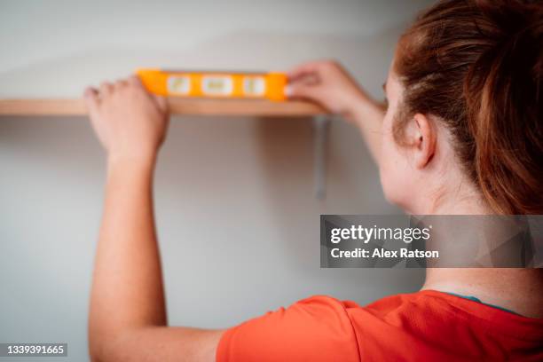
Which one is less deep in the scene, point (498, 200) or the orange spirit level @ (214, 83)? Point (498, 200) is nearer the lens.
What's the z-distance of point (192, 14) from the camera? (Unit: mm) It's about 1153 mm away.
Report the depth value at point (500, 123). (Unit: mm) Roughly 733 mm.
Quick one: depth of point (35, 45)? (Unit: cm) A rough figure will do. 109 cm, roughly.
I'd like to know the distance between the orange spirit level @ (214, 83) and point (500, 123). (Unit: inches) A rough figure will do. I'd say 18 in.
